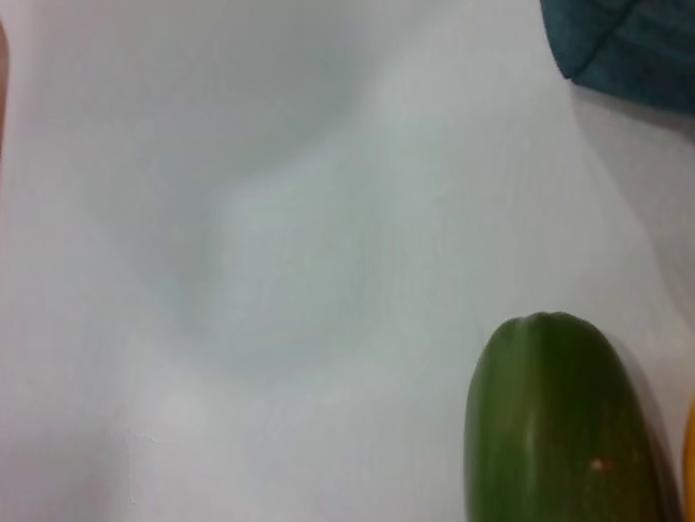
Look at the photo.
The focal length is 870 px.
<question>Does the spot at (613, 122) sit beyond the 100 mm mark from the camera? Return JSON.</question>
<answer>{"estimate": true}</answer>
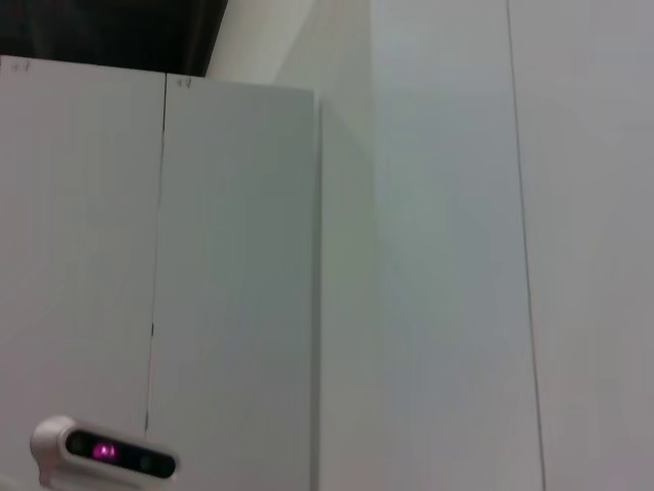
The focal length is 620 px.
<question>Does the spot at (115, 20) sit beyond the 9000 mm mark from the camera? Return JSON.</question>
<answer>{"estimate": false}</answer>
